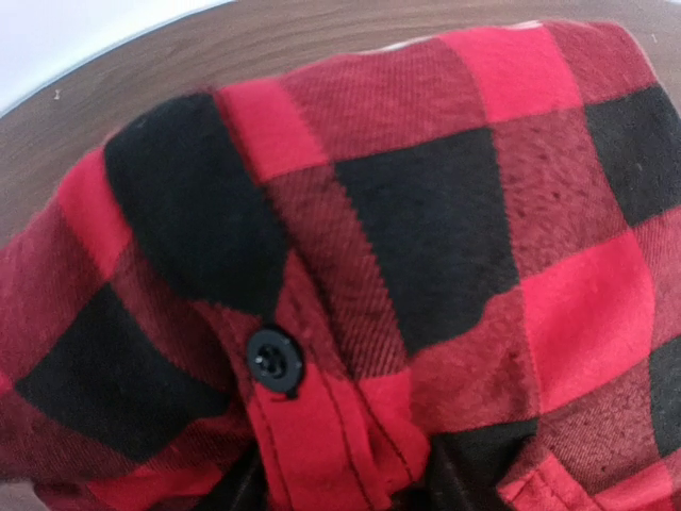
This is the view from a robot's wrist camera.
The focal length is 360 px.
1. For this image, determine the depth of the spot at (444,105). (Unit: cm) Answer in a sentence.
I'd estimate 6.7 centimeters.
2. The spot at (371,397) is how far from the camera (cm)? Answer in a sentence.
The depth is 7.2 centimeters.
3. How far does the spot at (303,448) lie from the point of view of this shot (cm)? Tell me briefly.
Roughly 6.8 centimeters from the viewpoint.
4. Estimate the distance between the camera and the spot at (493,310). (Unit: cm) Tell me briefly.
7.3 centimeters.
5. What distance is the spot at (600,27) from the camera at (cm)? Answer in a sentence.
It's 7.6 centimeters away.
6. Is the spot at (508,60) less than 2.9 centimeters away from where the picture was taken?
Nope
